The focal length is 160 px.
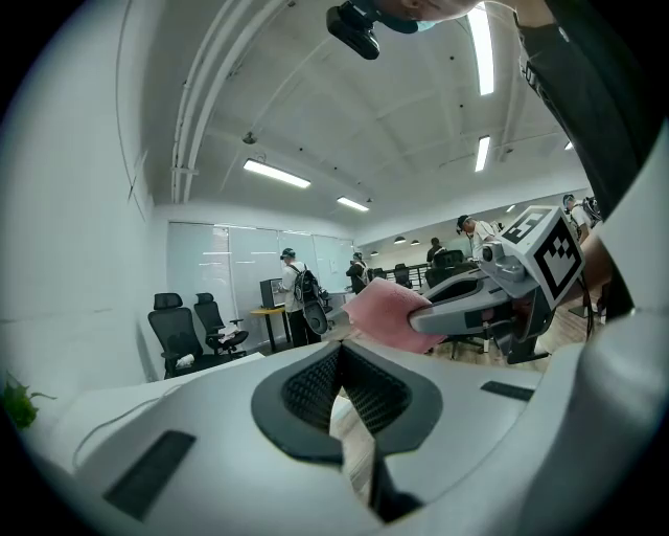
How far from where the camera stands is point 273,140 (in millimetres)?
2371

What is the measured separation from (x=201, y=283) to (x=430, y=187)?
644.3 centimetres

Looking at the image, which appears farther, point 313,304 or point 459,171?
point 459,171

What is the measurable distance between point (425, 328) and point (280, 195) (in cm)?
429.3

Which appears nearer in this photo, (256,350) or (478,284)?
(478,284)

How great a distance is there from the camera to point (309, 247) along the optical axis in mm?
4244

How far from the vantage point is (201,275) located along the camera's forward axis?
2197 mm

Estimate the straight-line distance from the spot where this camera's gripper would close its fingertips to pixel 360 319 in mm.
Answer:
79

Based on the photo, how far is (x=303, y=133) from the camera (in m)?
2.43

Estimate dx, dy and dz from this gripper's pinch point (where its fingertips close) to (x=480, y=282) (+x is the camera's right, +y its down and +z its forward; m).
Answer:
(0.155, -0.036, 0.034)

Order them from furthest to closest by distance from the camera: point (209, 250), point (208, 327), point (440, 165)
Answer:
point (440, 165) → point (209, 250) → point (208, 327)

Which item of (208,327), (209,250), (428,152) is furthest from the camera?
(428,152)

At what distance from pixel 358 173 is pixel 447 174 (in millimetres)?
2849

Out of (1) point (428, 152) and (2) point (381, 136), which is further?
(1) point (428, 152)

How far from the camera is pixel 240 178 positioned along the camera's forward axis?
2821mm

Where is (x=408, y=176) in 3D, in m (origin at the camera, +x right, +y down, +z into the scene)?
(2.130, -2.745, 4.168)

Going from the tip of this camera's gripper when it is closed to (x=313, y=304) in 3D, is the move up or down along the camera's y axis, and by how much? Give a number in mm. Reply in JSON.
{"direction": "down", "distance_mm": 485}

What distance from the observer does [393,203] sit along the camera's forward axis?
516.7 cm

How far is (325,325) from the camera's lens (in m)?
2.21

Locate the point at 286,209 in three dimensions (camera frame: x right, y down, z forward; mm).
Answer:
(-1302, -1465, 3811)

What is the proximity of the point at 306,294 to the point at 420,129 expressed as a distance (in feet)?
12.95

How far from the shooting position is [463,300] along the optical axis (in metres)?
0.14

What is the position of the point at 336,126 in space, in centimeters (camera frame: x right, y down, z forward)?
(-3.2, -264.2, 238.1)

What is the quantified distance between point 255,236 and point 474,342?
407.2 cm

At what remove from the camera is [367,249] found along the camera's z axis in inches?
246.91

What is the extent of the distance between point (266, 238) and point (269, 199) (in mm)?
985

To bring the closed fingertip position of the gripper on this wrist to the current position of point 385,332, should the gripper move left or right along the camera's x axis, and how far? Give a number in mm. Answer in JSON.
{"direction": "right", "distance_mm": 50}
